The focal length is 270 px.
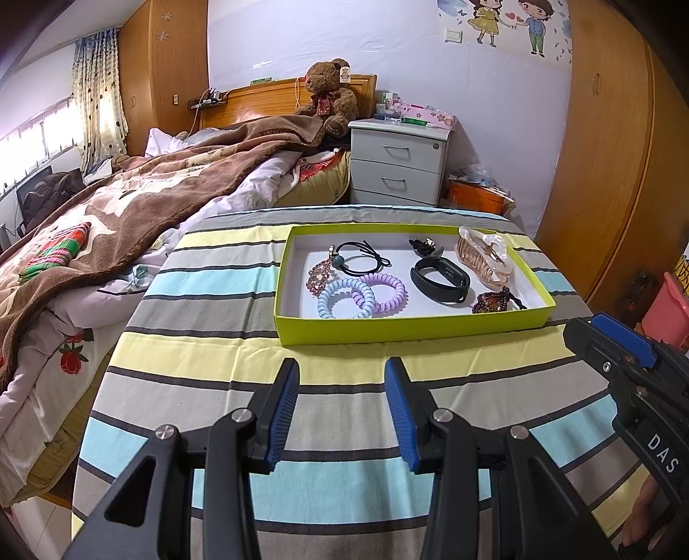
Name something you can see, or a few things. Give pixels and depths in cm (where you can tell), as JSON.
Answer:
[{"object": "teddy bear", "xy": [329, 93], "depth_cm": 97.9}, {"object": "black elastic tie", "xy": [360, 257]}, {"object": "beaded bracelet", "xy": [491, 302]}, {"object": "blue coil hair tie", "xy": [344, 297]}, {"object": "white nightstand", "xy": [398, 162], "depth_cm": 94.0}, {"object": "wooden wardrobe", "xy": [603, 151]}]

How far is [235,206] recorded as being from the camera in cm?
58.0

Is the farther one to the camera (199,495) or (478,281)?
(478,281)

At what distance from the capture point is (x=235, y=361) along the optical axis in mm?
201

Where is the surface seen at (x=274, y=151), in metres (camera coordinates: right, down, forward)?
(-0.226, -0.492, 0.787)

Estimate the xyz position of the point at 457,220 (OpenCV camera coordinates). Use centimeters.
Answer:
(19.6, -12.7, 39.9)

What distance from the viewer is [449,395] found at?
0.181 metres

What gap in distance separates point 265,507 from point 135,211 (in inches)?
29.43

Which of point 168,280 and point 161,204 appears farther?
point 161,204

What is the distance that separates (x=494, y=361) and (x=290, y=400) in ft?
0.620

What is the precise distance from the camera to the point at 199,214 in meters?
0.526

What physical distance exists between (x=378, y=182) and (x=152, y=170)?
3.874 ft

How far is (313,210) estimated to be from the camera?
15.90 inches

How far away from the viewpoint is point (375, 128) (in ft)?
2.866

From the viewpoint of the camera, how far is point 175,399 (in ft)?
0.557

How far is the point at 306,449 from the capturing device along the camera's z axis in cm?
15.3

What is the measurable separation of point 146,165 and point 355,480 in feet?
5.419

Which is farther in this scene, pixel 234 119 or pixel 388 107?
pixel 234 119
